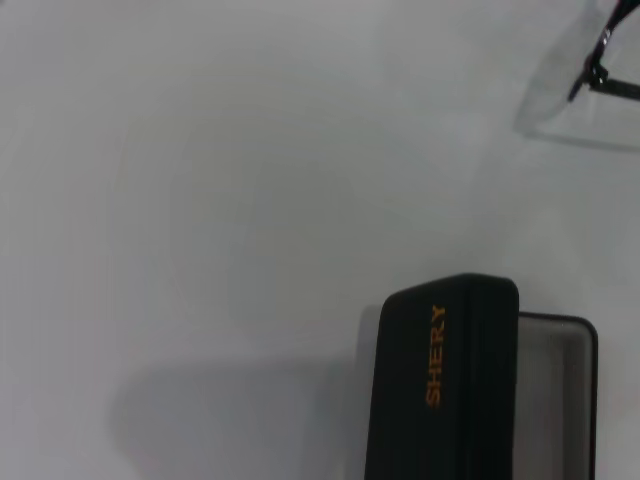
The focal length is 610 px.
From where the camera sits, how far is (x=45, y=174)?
0.443 m

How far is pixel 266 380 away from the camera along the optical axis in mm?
419

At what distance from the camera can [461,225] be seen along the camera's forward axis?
44.8 cm

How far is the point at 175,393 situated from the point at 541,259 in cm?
27.7

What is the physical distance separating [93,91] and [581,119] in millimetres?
366

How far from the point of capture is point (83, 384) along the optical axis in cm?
41.6

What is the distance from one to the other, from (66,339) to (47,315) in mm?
22

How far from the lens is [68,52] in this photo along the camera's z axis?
18.09 inches

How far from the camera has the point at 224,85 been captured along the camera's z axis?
457 millimetres

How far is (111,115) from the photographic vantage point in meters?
0.451

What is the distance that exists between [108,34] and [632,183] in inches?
16.08

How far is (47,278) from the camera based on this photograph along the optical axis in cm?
42.8

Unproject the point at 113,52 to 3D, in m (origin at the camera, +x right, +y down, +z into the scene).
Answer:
(-0.150, -0.143, 0.460)

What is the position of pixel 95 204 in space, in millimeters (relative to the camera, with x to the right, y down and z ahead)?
(-156, -27, 438)

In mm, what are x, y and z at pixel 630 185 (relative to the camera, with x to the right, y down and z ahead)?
(237, -43, 460)

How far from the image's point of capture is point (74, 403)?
413 mm

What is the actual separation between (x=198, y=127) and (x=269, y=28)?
94 millimetres

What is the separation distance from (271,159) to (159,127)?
0.086 m
